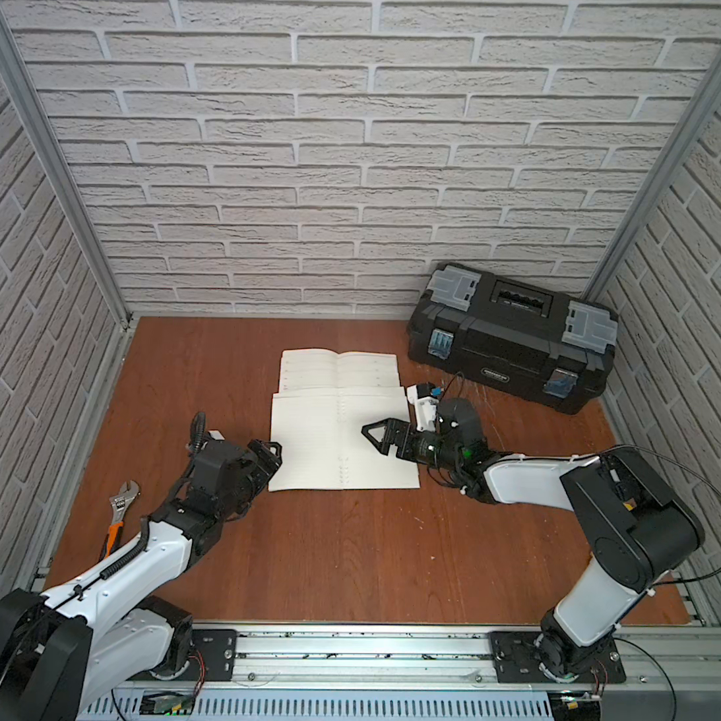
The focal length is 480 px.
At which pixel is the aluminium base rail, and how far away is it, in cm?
(469, 650), 77.1 cm
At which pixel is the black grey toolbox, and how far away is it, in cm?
(543, 347), 95.7 cm
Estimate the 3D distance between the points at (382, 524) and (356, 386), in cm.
31.0
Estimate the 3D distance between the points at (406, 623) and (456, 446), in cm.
31.3
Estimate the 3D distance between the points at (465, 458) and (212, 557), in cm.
47.7
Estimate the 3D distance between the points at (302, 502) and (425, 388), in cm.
32.4
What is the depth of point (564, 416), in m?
1.045
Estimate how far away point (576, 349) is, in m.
0.940
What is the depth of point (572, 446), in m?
1.001
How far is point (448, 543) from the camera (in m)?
0.877
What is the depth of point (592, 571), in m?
0.557
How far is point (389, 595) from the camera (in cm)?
81.7
